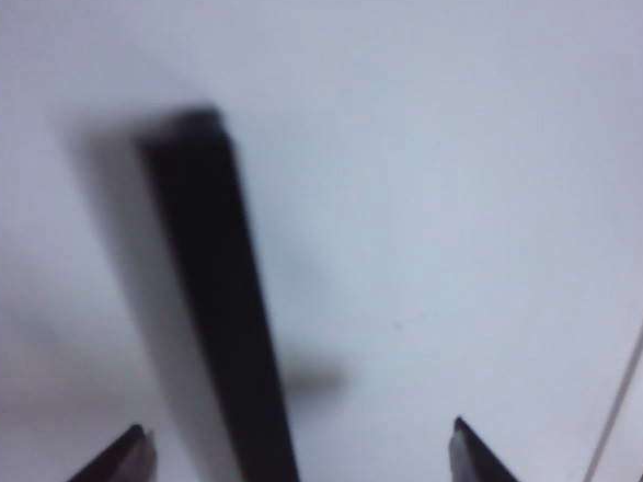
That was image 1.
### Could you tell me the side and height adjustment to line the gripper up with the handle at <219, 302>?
2cm left, 1cm up

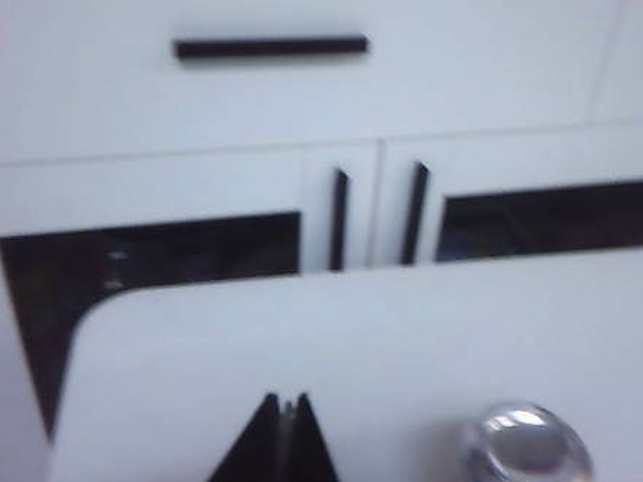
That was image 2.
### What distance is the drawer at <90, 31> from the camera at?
48cm

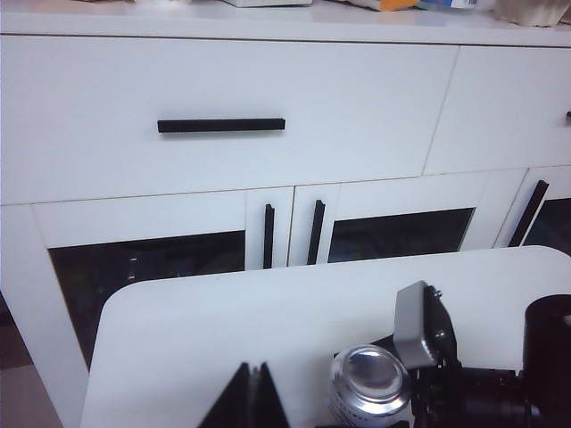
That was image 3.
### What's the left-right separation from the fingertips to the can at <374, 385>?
7cm right

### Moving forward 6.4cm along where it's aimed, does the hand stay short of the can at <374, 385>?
Yes

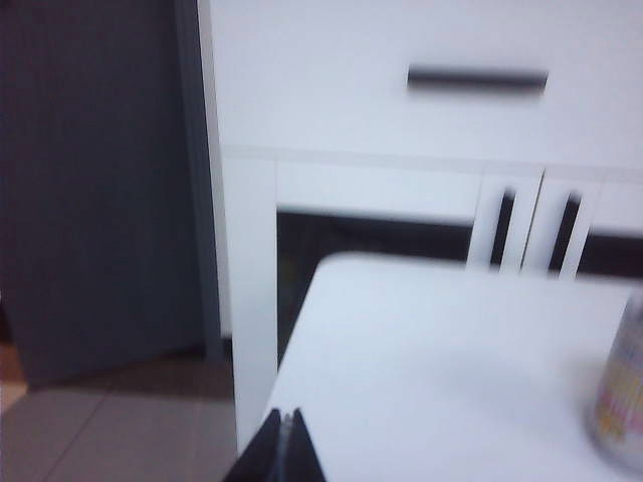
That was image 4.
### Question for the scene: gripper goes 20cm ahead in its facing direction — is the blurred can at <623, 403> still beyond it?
No

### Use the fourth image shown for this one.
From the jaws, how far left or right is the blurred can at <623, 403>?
19cm right

